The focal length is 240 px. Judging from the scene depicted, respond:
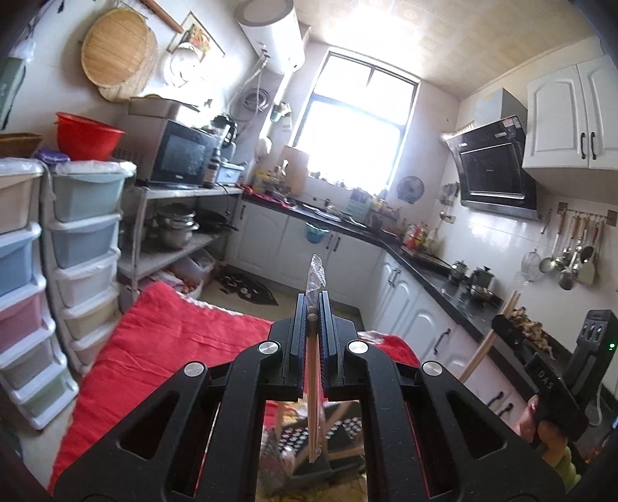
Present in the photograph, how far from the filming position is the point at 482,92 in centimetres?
159.9

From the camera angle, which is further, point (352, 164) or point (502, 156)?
point (352, 164)

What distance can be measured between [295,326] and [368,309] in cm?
184.6

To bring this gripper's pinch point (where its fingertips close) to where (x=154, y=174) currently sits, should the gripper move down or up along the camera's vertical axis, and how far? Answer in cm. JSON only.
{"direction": "up", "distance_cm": 31.7}

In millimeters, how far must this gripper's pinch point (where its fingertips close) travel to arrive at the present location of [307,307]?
22

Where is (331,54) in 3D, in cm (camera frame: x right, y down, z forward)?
(28.3, -231.1, 217.6)

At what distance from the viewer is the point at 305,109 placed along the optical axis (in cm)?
232.9

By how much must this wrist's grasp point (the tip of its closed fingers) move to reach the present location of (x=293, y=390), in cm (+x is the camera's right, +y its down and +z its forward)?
(-0.5, 1.2, -6.3)

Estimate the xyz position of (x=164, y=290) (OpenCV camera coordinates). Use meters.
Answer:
(-0.386, 0.118, 0.547)

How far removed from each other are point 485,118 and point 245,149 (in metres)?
2.027

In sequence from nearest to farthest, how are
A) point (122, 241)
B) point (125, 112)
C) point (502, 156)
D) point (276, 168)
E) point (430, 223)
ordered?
point (125, 112)
point (122, 241)
point (502, 156)
point (276, 168)
point (430, 223)

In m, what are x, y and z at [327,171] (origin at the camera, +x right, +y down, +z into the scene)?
(0.204, -0.798, 2.444)

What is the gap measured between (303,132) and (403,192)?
1.255 metres

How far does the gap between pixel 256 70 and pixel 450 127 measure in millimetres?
2171

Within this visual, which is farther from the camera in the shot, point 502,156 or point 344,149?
point 344,149

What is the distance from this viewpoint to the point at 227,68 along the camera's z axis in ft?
4.561

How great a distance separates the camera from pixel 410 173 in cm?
231.0

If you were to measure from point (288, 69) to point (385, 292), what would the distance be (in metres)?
2.095

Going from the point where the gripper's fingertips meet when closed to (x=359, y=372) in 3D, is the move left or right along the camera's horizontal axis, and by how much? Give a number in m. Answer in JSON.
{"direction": "right", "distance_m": 0.018}

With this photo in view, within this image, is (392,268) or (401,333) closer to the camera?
(401,333)

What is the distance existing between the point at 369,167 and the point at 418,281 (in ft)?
5.252

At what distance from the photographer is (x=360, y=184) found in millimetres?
2446

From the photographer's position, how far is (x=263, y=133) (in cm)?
207.0

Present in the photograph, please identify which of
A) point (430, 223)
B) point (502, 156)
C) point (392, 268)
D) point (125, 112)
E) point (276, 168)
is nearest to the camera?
point (125, 112)

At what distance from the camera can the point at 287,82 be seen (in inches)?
80.65

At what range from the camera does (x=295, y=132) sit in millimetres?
2336

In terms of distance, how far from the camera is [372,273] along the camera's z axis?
1.988 meters
